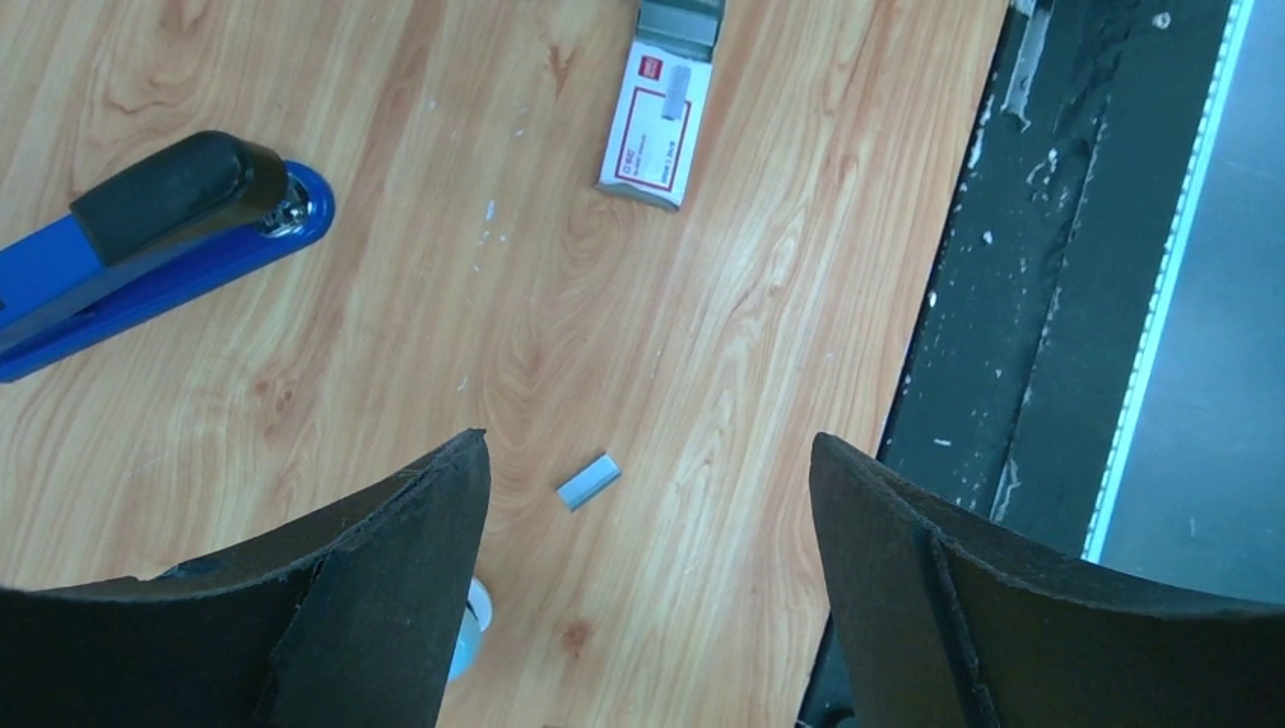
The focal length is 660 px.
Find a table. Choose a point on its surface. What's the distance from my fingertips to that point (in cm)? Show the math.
Where the fingertips would meet: at (648, 447), depth ≈ 14.9 cm
Table: at (729, 304), depth ≈ 31.2 cm
Forward = object depth − fingertip depth = 31.2 − 14.9 = 16.3 cm
Right of the fingertips ≈ 3.7 cm
Down from the fingertips ≈ -4.9 cm
Distance = √(forward² + right² + down²) = √(16.3² + 3.7² + (-4.9)²) = 17.4 cm
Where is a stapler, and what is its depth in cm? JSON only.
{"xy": [153, 266], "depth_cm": 24.3}
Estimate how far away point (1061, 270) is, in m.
0.33
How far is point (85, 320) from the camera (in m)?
0.27
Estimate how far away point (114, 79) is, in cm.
27.4
